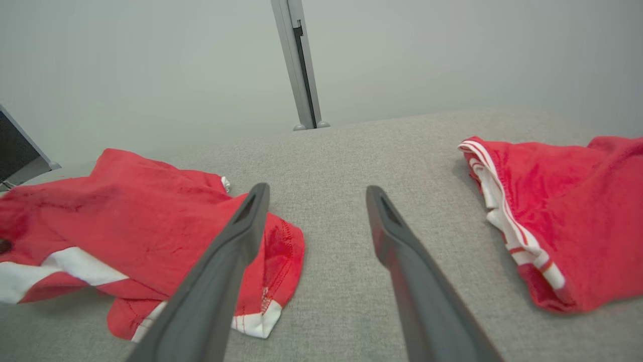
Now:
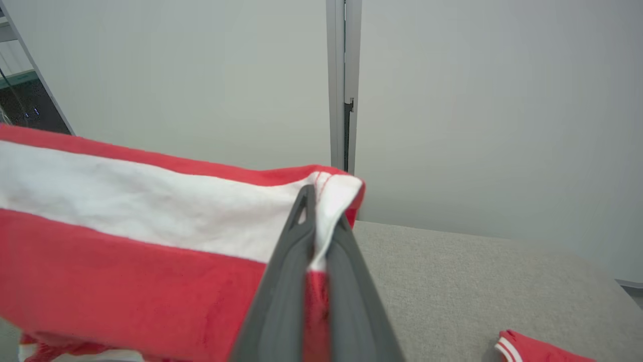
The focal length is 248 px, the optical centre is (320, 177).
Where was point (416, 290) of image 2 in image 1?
[383, 146]
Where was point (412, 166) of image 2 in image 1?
[370, 83]
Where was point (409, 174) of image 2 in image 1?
[370, 93]
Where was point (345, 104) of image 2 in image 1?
[294, 29]
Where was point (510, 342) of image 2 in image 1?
[474, 141]
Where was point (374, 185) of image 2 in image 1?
[340, 113]
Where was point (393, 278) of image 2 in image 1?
[361, 144]
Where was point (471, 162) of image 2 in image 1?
[424, 65]
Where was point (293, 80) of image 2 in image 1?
[236, 14]
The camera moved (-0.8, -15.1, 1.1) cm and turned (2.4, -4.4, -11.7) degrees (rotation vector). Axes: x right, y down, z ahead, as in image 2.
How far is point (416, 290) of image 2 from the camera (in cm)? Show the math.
Same point in image 1: (383, 146)
Lens distortion: small
Corrected for the turn = (383, 146) rotated by (-2.4, 4.4, 11.7) degrees = (407, 171)
Parallax in y = 171 - 290 = -119 px
Pixels from centre = 171 - 177 = -6 px
Depth = (focal length * move down - pixels from centre * move ahead) / parallax = (248 * (-15.1) - (-6) * 1.1) / (-119) = (-3744.8 - (-6.6)) / (-119) = -3738.2 / (-119) = 31.4 cm
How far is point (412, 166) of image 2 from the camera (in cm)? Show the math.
Same point in image 1: (370, 83)
Lens distortion: small
Corrected for the turn = (370, 83) rotated by (-2.4, 4.4, 11.7) degrees = (406, 107)
Parallax in y = 107 - 166 = -59 px
Pixels from centre = 107 - 177 = -70 px
Depth = (focal length * move down - pixels from centre * move ahead) / parallax = (248 * (-15.1) - (-70) * 1.1) / (-59) = (-3744.8 - (-77)) / (-59) = -3667.8 / (-59) = 62.2 cm
